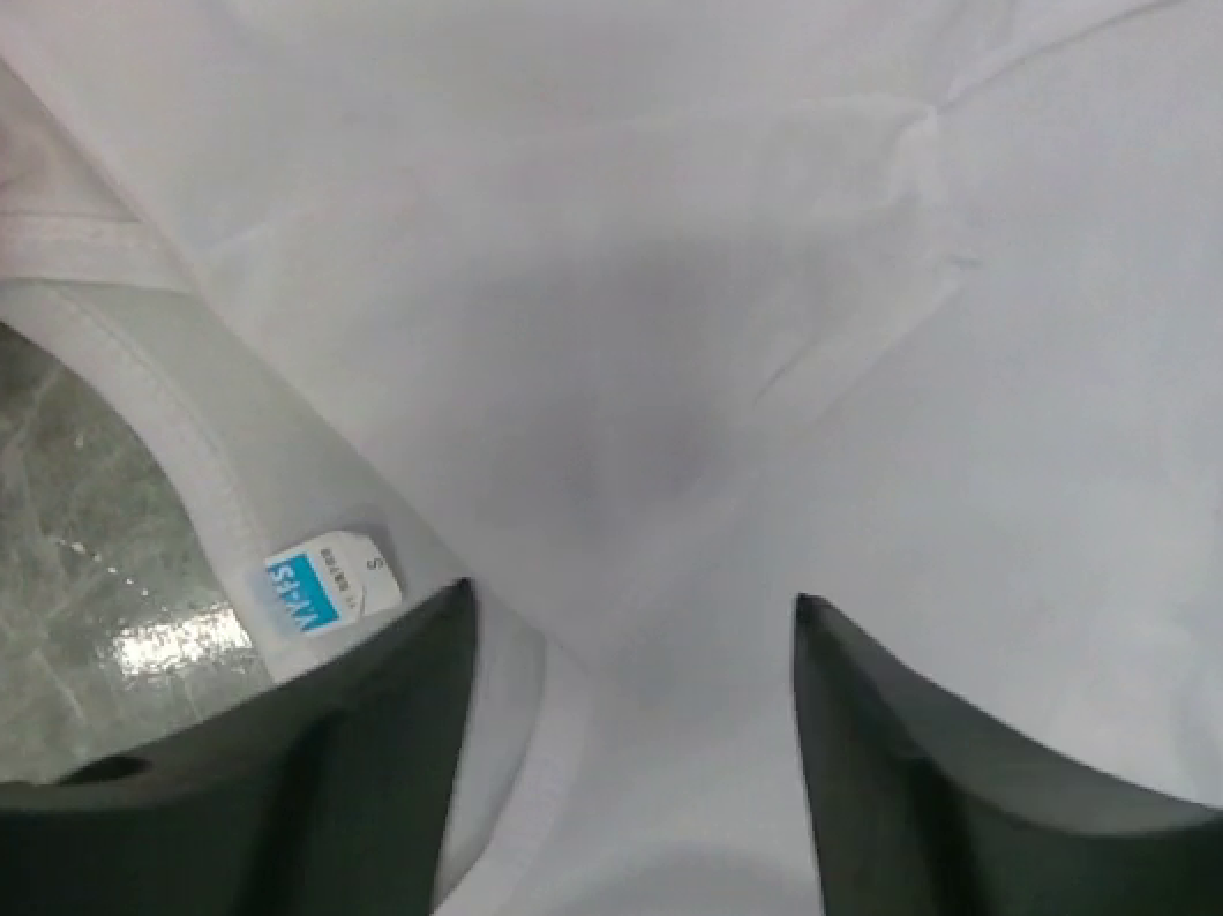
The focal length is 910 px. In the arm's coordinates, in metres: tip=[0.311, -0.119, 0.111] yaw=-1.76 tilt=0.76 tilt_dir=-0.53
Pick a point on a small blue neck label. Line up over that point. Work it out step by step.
Small blue neck label: at (321, 580)
Going straight down, the gripper lands at: (540, 506)
Error right in the image ≈ -0.057 m
Error up in the image ≈ -0.017 m
Image right, in the arm's axes = (cos(yaw), sin(yaw)) = (cos(-1.76), sin(-1.76)) = (-0.188, -0.982)
Image up, in the arm's axes = (-sin(yaw), cos(yaw)) = (0.982, -0.188)
Move = error right × image right + error up × image up = -0.057 × (-0.188, -0.982) + (-0.017) × (0.982, -0.188) = (-0.006, 0.059) m
Goal = tip + move = (0.311, -0.119) + (-0.006, 0.059) = (0.305, -0.060) m
Distance to move = √((-0.006)² + 0.059²) = 0.059 m
Lined up before the move (within 0.02 m)? 0.059 ≥ 0.02, so no
